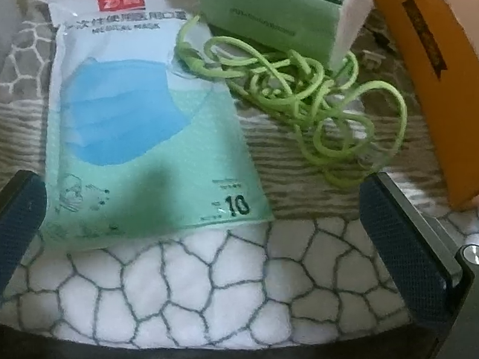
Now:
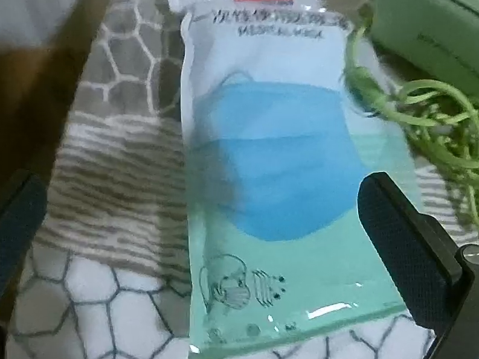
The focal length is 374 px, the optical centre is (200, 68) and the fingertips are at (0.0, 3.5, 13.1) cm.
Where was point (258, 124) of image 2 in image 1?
[97, 89]
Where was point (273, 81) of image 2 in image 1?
[111, 61]
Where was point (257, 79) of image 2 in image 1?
[100, 61]
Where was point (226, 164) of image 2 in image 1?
[74, 117]
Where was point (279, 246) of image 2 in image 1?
[106, 168]
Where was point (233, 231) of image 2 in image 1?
[74, 159]
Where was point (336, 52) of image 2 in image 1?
[169, 35]
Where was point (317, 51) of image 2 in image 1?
[152, 37]
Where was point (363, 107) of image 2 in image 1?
[188, 71]
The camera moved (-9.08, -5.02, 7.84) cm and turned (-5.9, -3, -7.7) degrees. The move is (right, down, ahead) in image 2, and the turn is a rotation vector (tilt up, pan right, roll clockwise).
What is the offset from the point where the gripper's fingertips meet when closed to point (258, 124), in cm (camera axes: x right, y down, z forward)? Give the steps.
In image 1: (97, 89)
Lens distortion: small
Without the rotation = (97, 89) rotated by (5.9, 3, 7.7) degrees = (118, 38)
Parallax in x = 118 - 258 = -140 px
Pixels from centre = 118 - 200 = -82 px
Depth = (focal length * move right - pixels from centre * move ahead) / parallax = (374 * (-9.08) - (-82) * 7.84) / (-140) = (-3395.92 - (-642.88)) / (-140) = -2753.04 / (-140) = 19.7 cm
Right of the camera = (x - centre x) * depth / focal length = (258 - 200) * 19.7 / 374 = 3.1 cm
Down from the camera = (y - centre y) * depth / focal length = (124 - 68) * 19.7 / 374 = 2.9 cm
From the fingertips = (right, down, depth) - fingertips = (3.1, 2.9, 19.7) - (0.0, 3.5, 13.1) = (3.1, -0.6, 6.6) cm
Would the fingertips close on that exact spot? no
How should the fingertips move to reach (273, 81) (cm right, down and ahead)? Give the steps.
In image 1: (111, 61)
Lens distortion: small
Without the rotation = (111, 61) rotated by (5.9, 3, 7.7) degrees = (135, 12)
Parallax in x = 135 - 273 = -138 px
Pixels from centre = 135 - 200 = -65 px
Depth = (focal length * move right - pixels from centre * move ahead) / parallax = (374 * (-9.08) - (-65) * 7.84) / (-138) = (-3395.92 - (-509.6)) / (-138) = -2886.32 / (-138) = 20.9 cm
Right of the camera = (x - centre x) * depth / focal length = (273 - 200) * 20.9 / 374 = 4.1 cm
Down from the camera = (y - centre y) * depth / focal length = (81 - 68) * 20.9 / 374 = 0.7 cm
From the fingertips = (right, down, depth) - fingertips = (4.1, 0.7, 20.9) - (0.0, 3.5, 13.1) = (4.1, -2.8, 7.8) cm
Would the fingertips close on that exact spot? no
